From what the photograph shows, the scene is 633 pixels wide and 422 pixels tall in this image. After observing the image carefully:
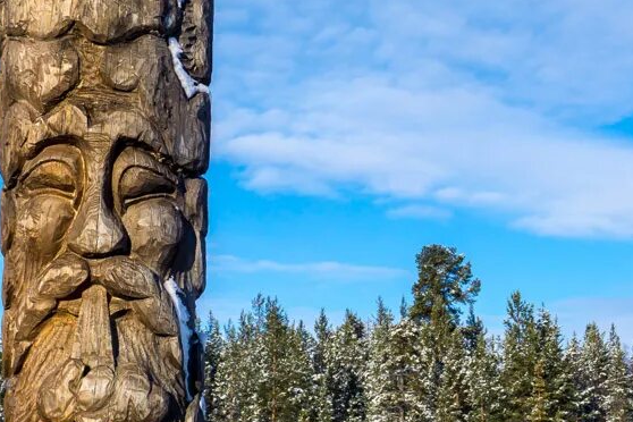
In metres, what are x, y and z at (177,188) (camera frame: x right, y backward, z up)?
(-0.60, -4.33, 0.10)

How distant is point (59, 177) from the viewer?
4.18 metres

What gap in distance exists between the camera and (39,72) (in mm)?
4185

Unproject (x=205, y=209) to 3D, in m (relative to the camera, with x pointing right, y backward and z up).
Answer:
(-0.49, -4.46, 0.01)

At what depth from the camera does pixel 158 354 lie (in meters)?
3.97

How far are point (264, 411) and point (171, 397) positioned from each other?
53.3 meters

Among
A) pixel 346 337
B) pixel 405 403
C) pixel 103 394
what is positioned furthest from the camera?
pixel 346 337

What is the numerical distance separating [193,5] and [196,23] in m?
0.09

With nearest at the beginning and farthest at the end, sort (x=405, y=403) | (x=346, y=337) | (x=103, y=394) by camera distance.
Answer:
1. (x=103, y=394)
2. (x=405, y=403)
3. (x=346, y=337)

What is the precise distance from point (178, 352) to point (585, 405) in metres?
58.3

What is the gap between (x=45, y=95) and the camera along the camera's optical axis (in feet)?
13.7

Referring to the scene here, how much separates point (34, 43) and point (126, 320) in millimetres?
1242

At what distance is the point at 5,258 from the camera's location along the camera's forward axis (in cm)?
434

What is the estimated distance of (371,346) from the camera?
64132 mm

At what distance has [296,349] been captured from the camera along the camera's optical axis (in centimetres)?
5842

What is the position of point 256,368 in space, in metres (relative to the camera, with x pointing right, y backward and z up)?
(-3.51, -59.43, -9.56)

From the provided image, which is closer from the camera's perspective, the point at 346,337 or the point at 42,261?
the point at 42,261

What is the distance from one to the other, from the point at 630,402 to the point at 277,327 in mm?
22127

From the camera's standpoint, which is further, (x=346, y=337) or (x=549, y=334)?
(x=346, y=337)

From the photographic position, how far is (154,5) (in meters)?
4.33

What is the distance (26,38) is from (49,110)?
13.7 inches

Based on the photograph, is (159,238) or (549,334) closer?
(159,238)

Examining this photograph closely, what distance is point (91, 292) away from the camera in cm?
399
